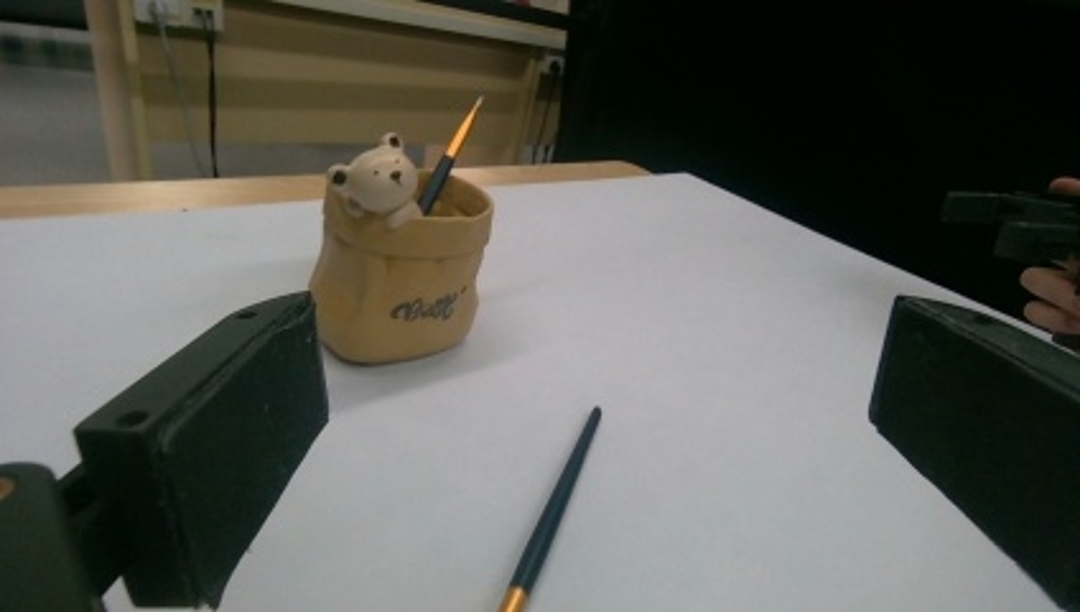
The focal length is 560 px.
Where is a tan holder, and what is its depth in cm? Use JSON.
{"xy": [390, 286], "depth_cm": 24.5}
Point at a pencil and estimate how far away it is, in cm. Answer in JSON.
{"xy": [541, 539], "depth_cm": 19.7}
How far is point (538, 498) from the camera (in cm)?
21.9
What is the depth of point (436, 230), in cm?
24.2
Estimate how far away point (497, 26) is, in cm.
165.3
